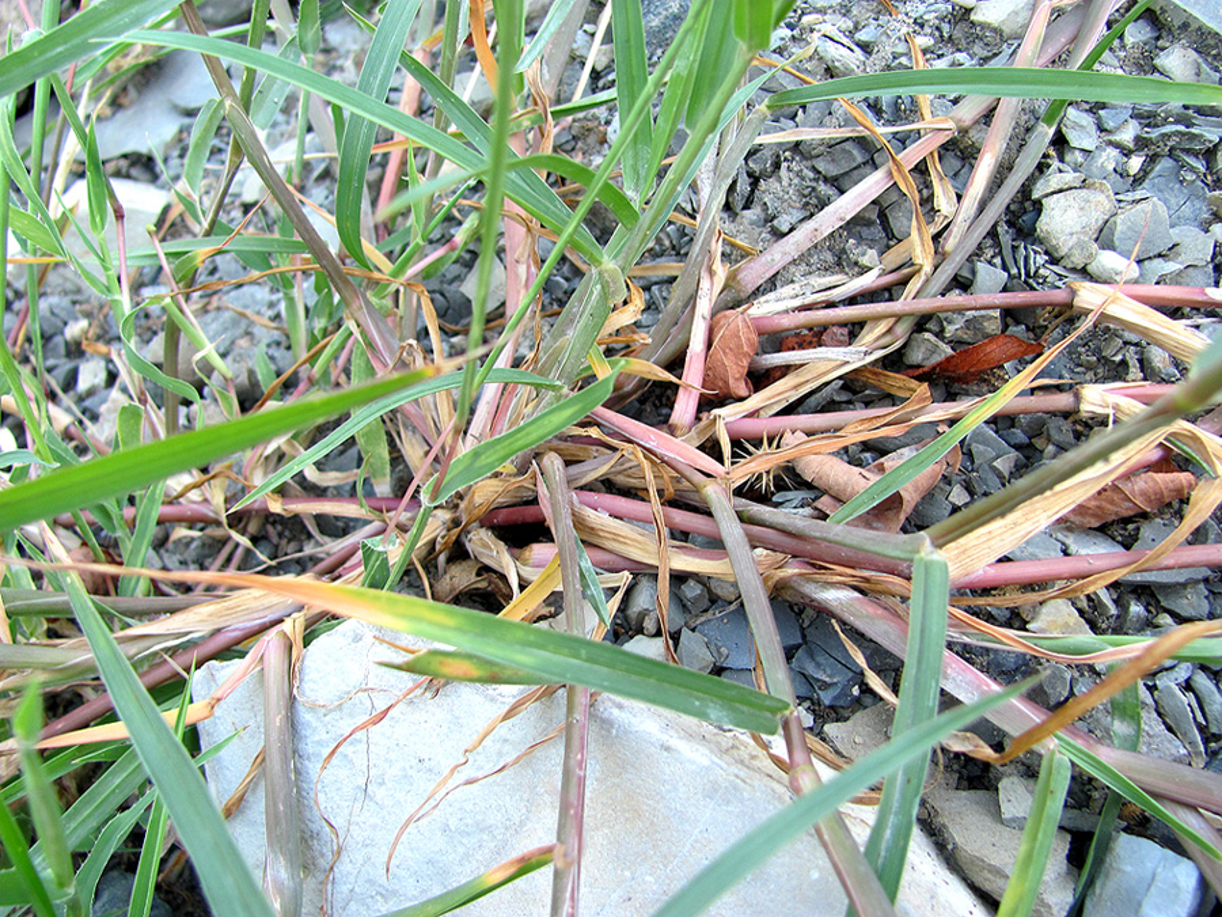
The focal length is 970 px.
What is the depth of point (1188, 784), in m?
0.185
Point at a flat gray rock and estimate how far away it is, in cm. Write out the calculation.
Pixel: (1076, 223)
Edge pixels: (1054, 257), (1100, 182)
Apparent size = sqrt((1100 - 1054)^2 + (257 - 182)^2) = 88 px
Actual size ≈ 2.2 cm
Depth = focal length * actual size / apparent size = 970 * 2.2 / 88 = 24.2 cm
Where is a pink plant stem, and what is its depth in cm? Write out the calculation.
Pixel: (933, 409)
Edge pixels: (725, 429), (1169, 389)
Apparent size = sqrt((1169 - 725)^2 + (429 - 389)^2) = 446 px
Actual size ≈ 10.7 cm
Depth = focal length * actual size / apparent size = 970 * 10.7 / 446 = 23.3 cm
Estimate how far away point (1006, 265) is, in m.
0.249
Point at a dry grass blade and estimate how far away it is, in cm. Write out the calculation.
Pixel: (1139, 319)
Edge pixels: (1069, 285), (1203, 349)
Apparent size = sqrt((1203 - 1069)^2 + (349 - 285)^2) = 148 px
Actual size ≈ 3.4 cm
Depth = focal length * actual size / apparent size = 970 * 3.4 / 148 = 22.3 cm
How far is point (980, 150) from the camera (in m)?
0.253
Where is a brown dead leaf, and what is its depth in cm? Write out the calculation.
Pixel: (861, 478)
Edge pixels: (794, 469), (956, 466)
Apparent size = sqrt((956 - 794)^2 + (469 - 466)^2) = 162 px
Actual size ≈ 3.7 cm
Depth = focal length * actual size / apparent size = 970 * 3.7 / 162 = 22.2 cm
